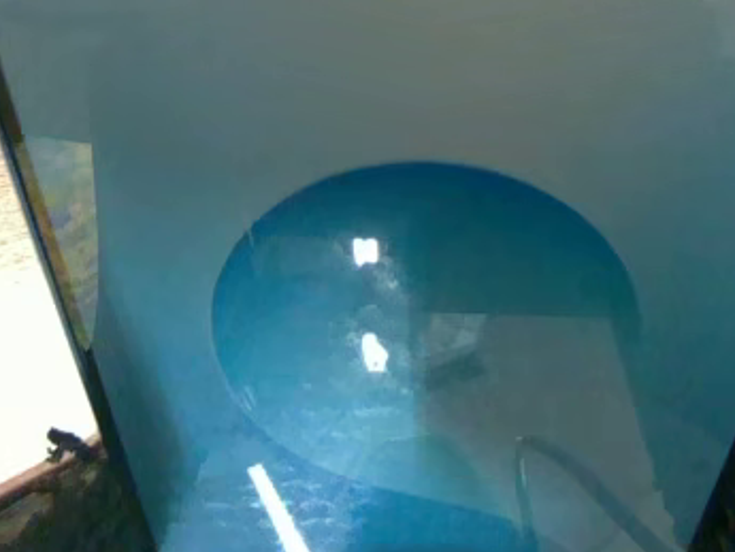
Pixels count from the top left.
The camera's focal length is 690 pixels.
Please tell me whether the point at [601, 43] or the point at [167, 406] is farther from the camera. the point at [167, 406]
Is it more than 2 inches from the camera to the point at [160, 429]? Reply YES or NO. YES
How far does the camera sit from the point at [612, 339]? 2.8 inches
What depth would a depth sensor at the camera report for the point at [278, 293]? 2.8 inches
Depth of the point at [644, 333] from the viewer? 2.7 inches
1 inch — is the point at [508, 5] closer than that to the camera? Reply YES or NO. NO
